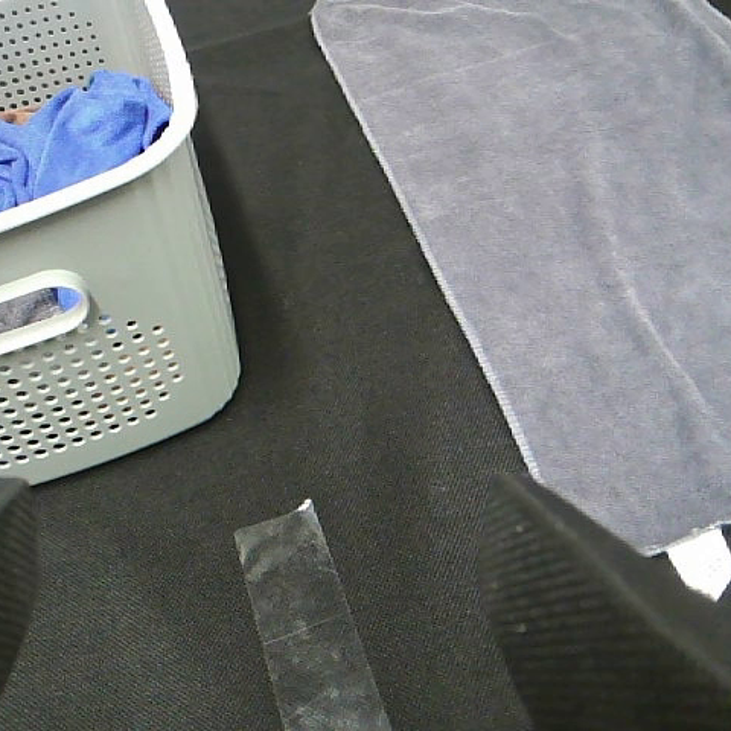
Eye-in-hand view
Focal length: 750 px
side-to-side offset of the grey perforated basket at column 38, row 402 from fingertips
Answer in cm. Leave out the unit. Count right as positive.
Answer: -10.4
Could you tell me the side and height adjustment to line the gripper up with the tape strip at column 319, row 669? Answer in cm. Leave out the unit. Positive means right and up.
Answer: (3.1, -19.5)
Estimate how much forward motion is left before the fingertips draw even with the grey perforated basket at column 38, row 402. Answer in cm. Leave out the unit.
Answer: 23.4
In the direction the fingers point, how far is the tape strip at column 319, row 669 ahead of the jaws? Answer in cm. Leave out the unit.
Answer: 16.7
